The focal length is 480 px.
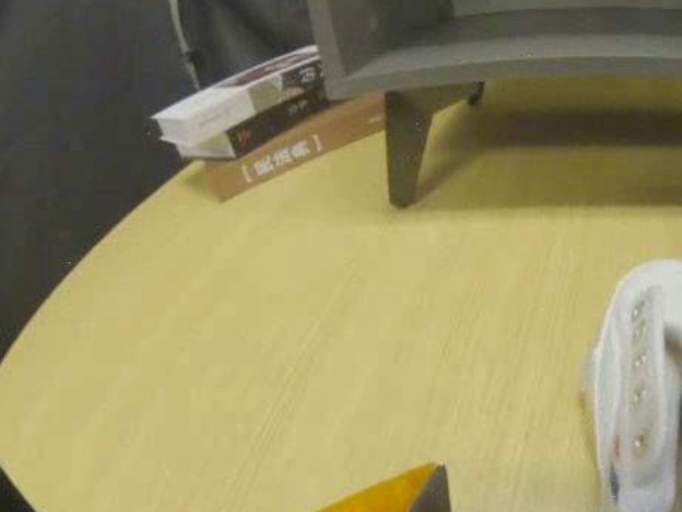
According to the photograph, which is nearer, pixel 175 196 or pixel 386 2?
pixel 386 2

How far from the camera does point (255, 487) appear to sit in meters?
0.21

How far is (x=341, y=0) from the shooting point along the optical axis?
11.23 inches

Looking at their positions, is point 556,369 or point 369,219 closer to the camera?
point 556,369

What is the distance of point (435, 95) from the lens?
1.138 ft

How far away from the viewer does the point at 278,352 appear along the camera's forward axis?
0.29 m

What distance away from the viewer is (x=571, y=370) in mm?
204

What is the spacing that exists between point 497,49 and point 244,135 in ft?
1.00

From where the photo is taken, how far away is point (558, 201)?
1.113 ft

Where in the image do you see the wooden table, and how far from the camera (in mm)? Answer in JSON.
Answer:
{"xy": [264, 339], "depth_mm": 312}

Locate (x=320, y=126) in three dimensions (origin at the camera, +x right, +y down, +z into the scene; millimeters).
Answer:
(-33, -164, 538)

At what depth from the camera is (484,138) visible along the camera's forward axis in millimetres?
469

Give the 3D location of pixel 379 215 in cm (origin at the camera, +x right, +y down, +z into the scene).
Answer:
(3.1, -3.8, 40.0)

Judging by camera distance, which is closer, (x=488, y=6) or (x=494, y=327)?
(x=494, y=327)

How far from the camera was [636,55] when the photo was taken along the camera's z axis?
0.734ft

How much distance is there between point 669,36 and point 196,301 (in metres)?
0.43

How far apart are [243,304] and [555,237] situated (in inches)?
9.06

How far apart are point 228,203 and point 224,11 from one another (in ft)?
2.02
